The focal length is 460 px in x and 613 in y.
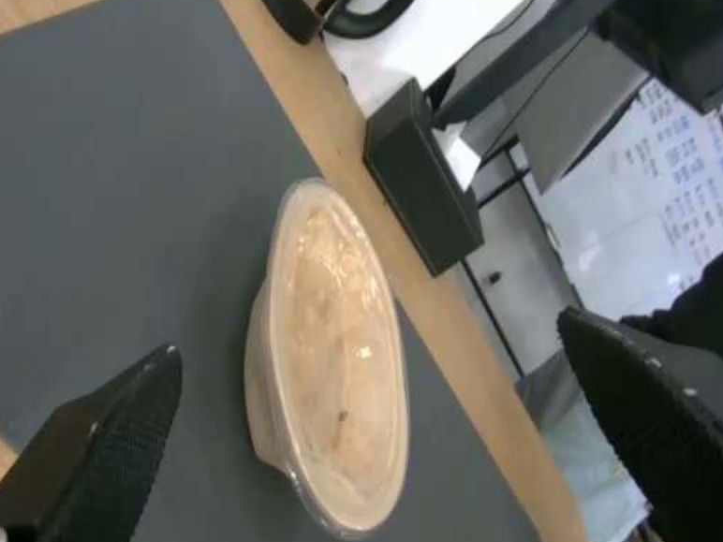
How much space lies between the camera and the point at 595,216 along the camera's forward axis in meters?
2.652

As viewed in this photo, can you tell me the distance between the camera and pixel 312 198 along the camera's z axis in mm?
347

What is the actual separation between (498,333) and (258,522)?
2.990 meters

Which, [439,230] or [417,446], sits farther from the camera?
[439,230]

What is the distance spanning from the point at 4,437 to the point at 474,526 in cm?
49.7

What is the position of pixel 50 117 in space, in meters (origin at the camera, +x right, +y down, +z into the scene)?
(-0.176, -0.065, 0.247)

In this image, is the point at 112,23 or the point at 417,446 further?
the point at 417,446

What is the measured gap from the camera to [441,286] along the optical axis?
787mm

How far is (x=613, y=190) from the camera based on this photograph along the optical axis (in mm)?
2582

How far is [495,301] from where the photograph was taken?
306.7 centimetres

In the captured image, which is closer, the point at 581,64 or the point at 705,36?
the point at 705,36

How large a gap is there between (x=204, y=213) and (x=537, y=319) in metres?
2.964

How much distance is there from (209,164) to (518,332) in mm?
2968

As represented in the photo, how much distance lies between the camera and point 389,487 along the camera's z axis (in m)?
0.298

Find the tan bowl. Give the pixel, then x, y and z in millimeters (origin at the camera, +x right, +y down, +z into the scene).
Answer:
(334, 355), at (-21, 50, 353)

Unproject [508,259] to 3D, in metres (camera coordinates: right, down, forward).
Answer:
(0.932, -0.045, 2.972)

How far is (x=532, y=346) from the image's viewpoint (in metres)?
3.060

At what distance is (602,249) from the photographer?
8.828ft
